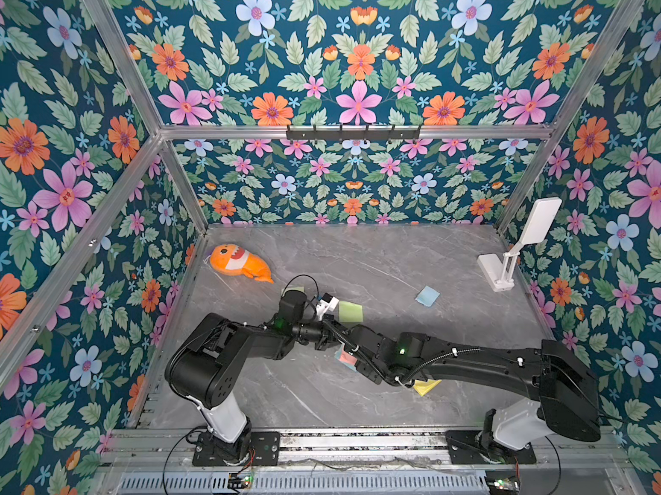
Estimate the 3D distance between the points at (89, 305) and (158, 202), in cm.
39.0
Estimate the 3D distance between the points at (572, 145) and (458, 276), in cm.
50.2
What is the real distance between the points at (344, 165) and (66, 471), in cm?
104.6
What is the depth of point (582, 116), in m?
0.863
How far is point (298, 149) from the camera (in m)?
1.018
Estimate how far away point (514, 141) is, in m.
0.996
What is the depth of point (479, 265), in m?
1.101
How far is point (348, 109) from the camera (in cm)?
91.2
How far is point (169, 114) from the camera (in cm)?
91.7
